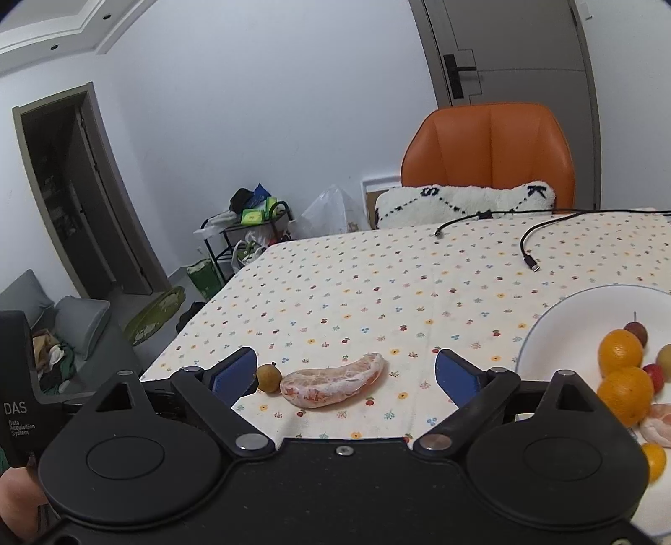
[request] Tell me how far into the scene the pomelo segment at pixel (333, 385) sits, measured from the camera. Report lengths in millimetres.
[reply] Around 222mm.
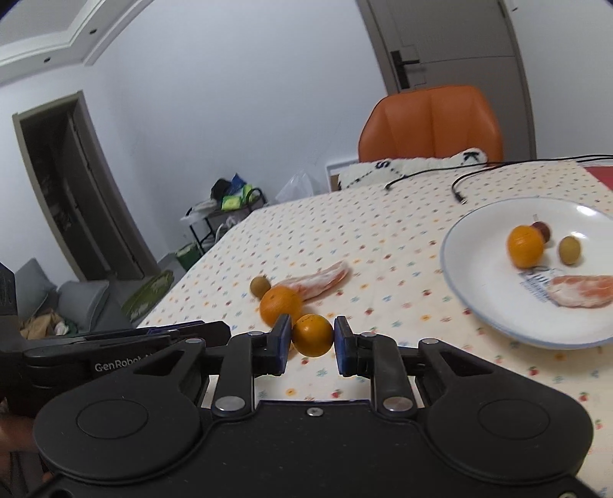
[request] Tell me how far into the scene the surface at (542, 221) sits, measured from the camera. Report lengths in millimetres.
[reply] Around 229mm.
